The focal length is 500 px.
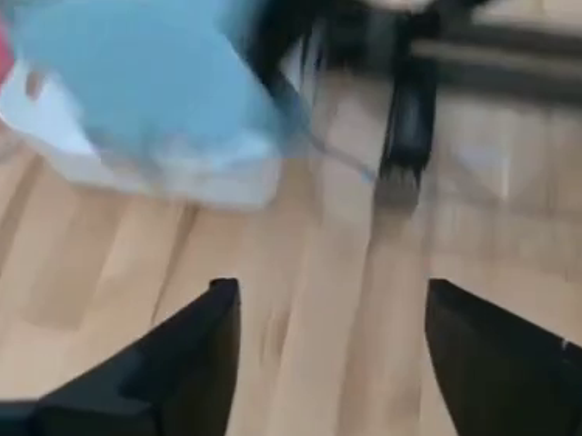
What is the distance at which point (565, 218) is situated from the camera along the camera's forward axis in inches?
14.99

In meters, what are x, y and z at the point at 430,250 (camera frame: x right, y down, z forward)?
(0.102, 0.024, 0.368)

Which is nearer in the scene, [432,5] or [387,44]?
[432,5]

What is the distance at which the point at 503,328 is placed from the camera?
8.1cm

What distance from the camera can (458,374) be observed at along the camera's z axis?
9.0 centimetres

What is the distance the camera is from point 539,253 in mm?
366

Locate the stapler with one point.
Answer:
(155, 76)

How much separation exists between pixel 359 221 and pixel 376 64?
5.87 inches

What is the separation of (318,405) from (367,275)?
9.6cm

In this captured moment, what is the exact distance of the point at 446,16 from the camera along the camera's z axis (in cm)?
38.5

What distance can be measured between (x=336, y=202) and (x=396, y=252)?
0.195ft

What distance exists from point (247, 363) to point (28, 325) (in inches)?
6.03

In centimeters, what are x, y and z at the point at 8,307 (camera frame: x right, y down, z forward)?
(-19.6, 6.3, 34.7)

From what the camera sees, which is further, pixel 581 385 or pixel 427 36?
pixel 427 36

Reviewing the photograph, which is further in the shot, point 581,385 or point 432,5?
point 432,5

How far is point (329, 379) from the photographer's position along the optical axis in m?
0.325

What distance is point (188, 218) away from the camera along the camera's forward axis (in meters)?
0.380

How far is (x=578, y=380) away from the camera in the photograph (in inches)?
2.49
